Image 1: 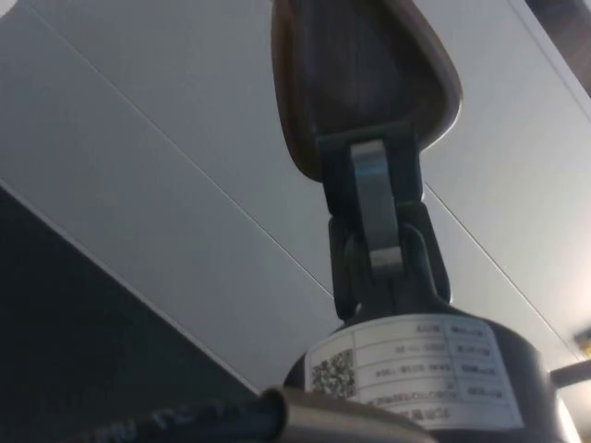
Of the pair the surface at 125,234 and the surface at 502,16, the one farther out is the surface at 125,234.
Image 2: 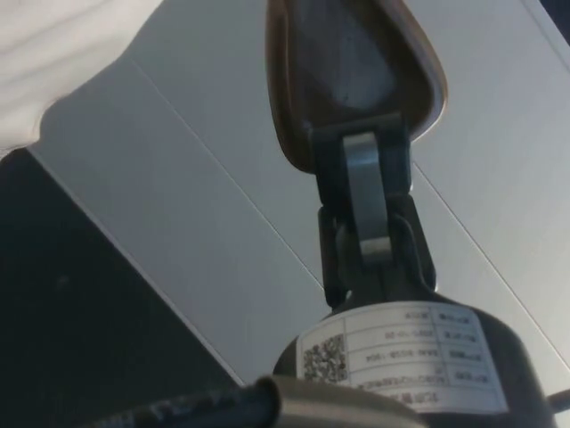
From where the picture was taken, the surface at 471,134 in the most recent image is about 1.4 meters away.
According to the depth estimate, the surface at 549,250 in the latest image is 1.5 meters from the camera.
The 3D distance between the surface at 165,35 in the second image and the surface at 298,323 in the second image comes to 0.9 meters.
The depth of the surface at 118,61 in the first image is 1.3 meters.
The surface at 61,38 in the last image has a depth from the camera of 0.6 meters.
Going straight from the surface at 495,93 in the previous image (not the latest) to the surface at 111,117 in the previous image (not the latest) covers 1.0 meters.
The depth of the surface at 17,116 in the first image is 1.4 meters.
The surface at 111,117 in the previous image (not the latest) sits 1.4 meters from the camera.
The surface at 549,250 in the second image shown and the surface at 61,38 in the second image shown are 1.3 meters apart.
